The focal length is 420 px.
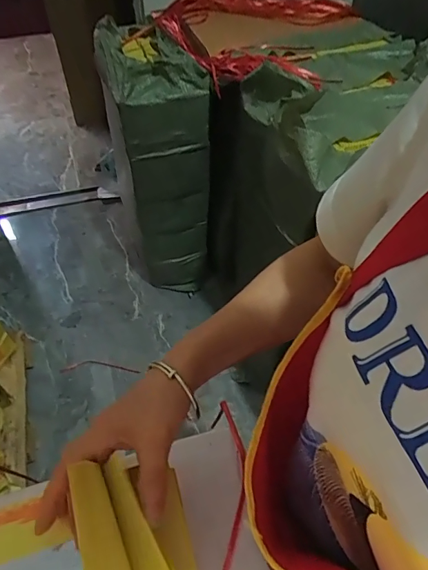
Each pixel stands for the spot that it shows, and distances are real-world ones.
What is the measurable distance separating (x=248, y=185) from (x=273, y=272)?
3.646ft

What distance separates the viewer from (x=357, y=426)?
7.06 inches

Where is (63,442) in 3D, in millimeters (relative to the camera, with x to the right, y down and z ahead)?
(-487, 510, 1365)

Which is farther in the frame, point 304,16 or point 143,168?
point 304,16

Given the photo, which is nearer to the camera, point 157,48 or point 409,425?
point 409,425

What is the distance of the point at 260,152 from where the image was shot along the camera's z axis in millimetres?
1319

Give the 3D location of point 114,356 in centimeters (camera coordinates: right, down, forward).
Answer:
(-39.2, 28.1, 165.9)

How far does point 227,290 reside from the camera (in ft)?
5.92

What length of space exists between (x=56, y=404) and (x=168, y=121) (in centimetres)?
95.9

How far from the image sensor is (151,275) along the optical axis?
1.68m

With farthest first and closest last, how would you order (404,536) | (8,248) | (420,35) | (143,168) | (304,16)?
1. (8,248)
2. (304,16)
3. (420,35)
4. (143,168)
5. (404,536)

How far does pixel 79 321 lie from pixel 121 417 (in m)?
1.44

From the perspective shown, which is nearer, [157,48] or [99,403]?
[157,48]

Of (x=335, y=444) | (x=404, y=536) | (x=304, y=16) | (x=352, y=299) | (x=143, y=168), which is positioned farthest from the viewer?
(x=304, y=16)

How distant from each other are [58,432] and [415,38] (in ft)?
5.64

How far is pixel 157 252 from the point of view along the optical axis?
5.239ft

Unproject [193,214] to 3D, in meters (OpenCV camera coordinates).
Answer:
(-0.072, -0.251, 1.501)

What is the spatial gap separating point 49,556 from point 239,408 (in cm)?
26.9

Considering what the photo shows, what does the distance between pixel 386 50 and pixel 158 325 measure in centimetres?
118.0

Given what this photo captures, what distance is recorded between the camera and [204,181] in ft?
4.53

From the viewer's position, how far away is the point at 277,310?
0.36m

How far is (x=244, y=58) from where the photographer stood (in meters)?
1.20

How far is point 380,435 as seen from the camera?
0.557ft
